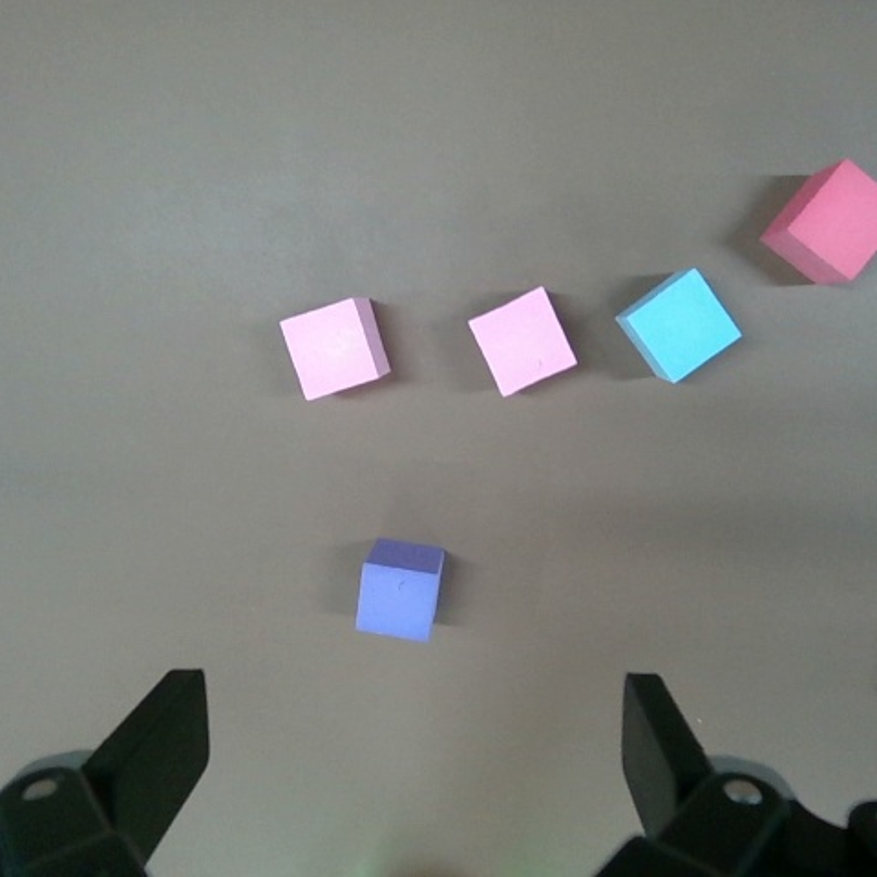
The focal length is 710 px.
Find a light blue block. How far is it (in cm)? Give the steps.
Position in the image: (678, 327)
Opposite edges: (640, 354), (717, 298)
Apparent size = sqrt((717 - 640)^2 + (354 - 298)^2) = 95 px
True size: about 6.6 cm
Depth = focal length * true size / apparent size = 710 * 6.6 / 95 = 49.3 cm
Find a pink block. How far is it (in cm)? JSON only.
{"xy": [841, 218], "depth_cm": 48.8}
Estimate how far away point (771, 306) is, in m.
0.559
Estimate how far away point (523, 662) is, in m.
0.632
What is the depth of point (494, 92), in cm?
54.5
